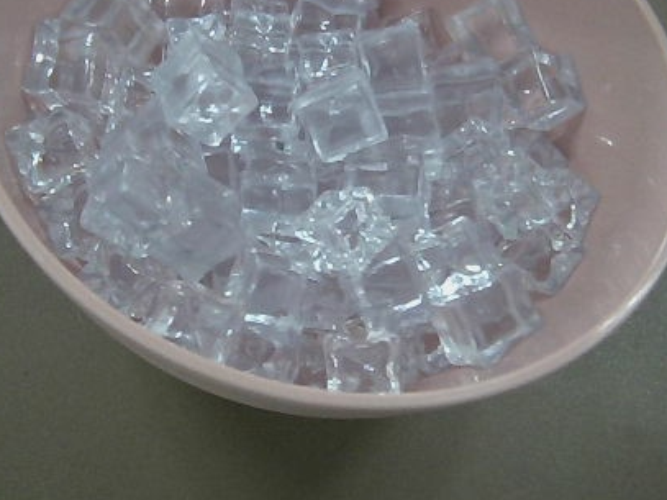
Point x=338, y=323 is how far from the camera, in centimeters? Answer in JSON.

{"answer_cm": 21.3}

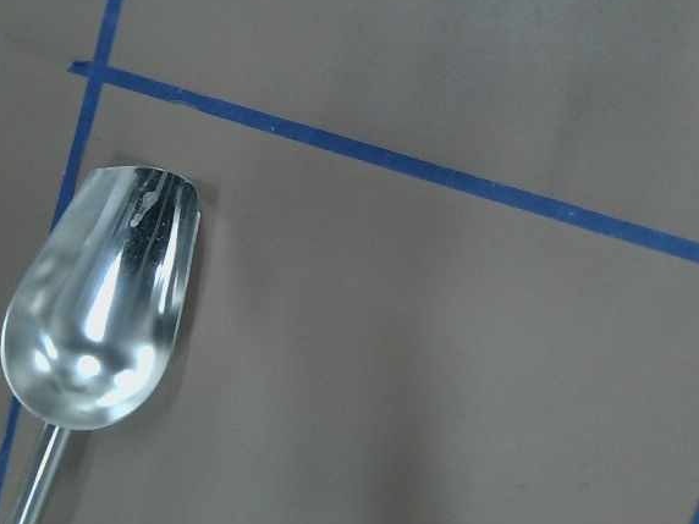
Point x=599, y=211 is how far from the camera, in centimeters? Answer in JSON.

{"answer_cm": 29.8}

